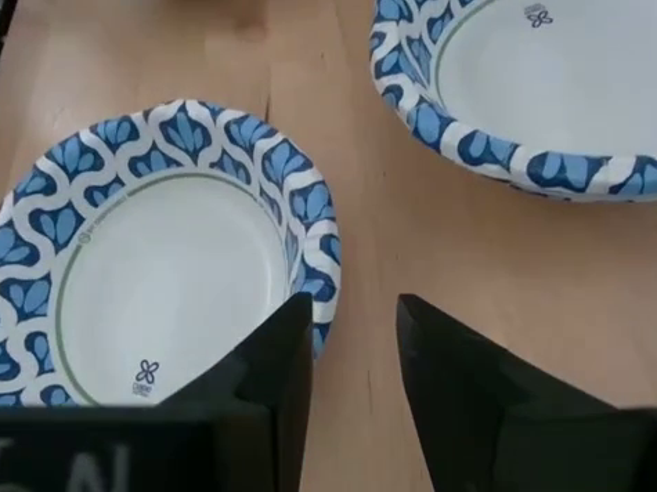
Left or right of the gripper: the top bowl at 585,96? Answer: right
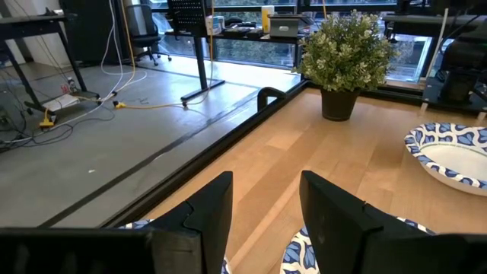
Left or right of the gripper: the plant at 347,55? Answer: right
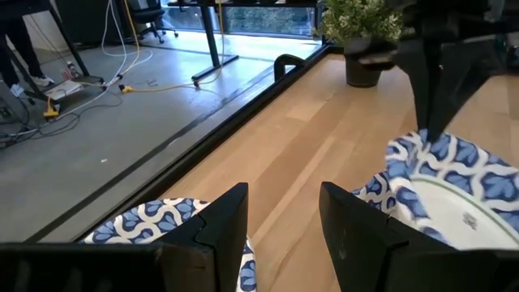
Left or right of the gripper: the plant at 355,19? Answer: right
